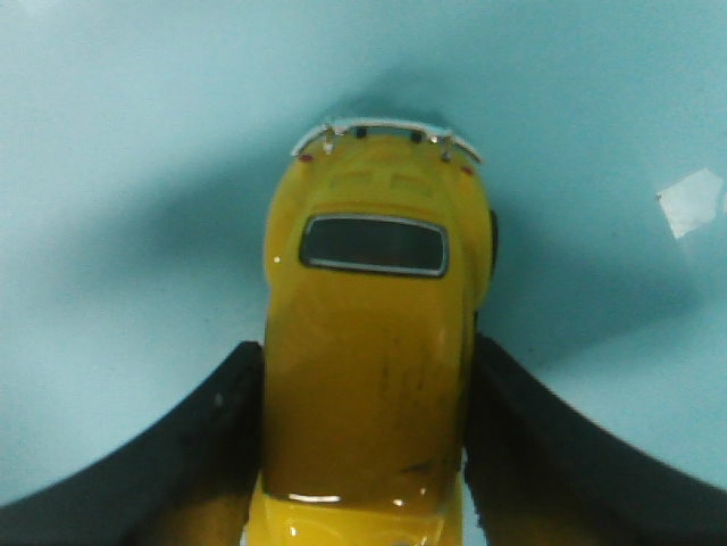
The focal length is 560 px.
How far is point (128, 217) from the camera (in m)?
0.137
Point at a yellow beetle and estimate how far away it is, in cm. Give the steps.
Location: (382, 233)
Opposite edges: (266, 329), (473, 342)
Span in pixels = sqrt((473 - 266)**2 + (342 - 329)**2) = 207 px
Real span ~ 3.8 cm
Depth = focal length * real span / span in pixels = 560 * 3.8 / 207 = 10.3 cm
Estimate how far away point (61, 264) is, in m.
0.141
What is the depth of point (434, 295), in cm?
9.6
